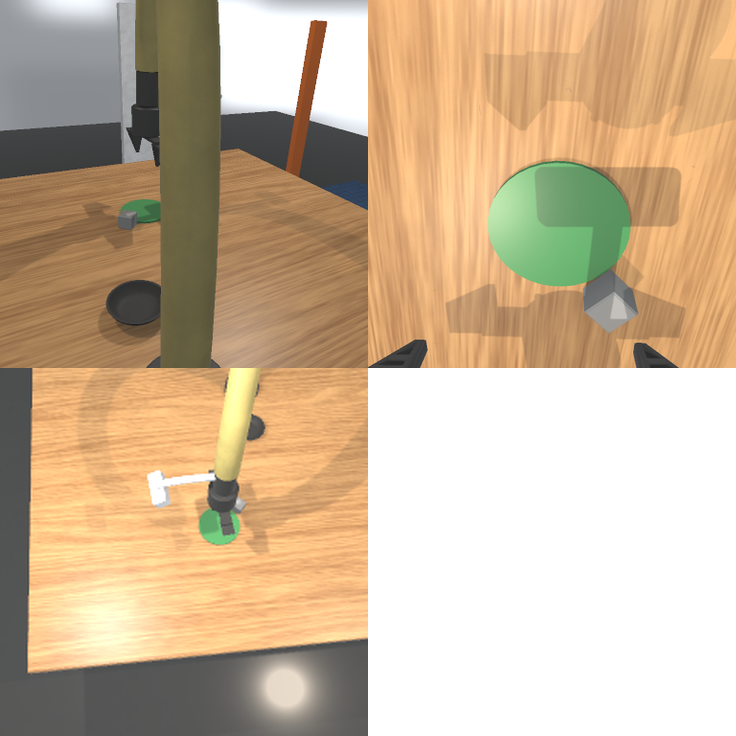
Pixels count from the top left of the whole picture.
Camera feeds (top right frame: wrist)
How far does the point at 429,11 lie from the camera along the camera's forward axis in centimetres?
19.4

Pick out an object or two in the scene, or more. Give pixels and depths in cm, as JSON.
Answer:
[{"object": "block", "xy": [609, 301], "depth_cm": 23.7}, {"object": "coaster", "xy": [559, 223], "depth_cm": 24.0}]

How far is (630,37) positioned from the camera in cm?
19.4

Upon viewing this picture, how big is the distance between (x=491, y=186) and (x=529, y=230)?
40 mm

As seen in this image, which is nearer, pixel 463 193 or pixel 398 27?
pixel 398 27

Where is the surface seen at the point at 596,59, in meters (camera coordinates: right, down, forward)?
(0.025, -0.071, 0.200)

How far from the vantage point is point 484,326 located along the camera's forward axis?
28.7 cm

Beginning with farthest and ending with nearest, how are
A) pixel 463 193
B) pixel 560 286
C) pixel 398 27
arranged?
pixel 560 286, pixel 463 193, pixel 398 27

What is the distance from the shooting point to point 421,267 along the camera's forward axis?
265 millimetres

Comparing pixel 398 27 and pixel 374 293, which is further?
pixel 374 293

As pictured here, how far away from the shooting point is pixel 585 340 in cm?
28.8

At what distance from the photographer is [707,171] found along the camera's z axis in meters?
0.224

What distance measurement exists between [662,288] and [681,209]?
0.068 meters

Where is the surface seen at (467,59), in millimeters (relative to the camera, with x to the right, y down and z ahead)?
(-48, -71, 204)

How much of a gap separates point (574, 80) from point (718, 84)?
0.275ft

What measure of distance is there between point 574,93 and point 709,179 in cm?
10.4

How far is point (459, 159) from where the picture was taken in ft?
0.751

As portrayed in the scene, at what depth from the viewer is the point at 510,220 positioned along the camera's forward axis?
241 mm
